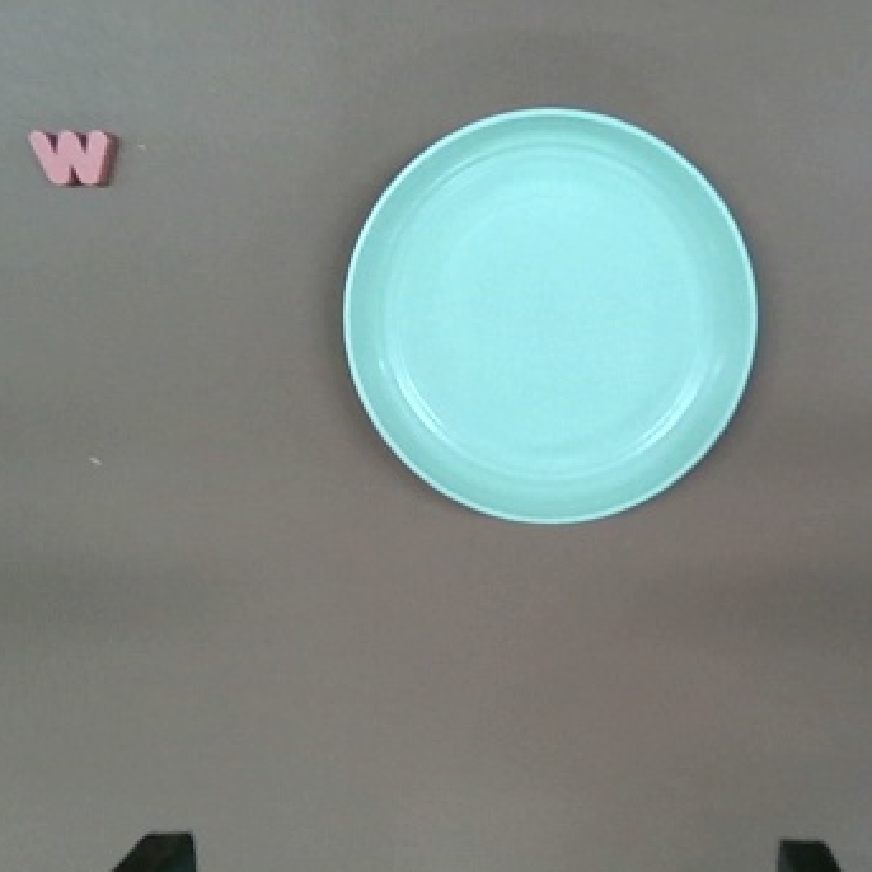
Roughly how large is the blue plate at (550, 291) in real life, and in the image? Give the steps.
True size ≈ 19.7 cm
Edges: (550, 110), (550, 522)
Apparent size = 522 − 110 = 412 px
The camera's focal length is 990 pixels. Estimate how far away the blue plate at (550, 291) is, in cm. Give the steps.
Distance = focal length × true size ÷ apparent size = 990 × 19.7 ÷ 412 = 47.3 cm
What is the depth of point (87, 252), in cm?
48.0
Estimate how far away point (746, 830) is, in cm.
58.8
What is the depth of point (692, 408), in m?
0.498
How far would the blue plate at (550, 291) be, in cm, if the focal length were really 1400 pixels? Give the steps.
Distance = focal length × true size ÷ apparent size = 1400 × 19.7 ÷ 412 = 66.9 cm
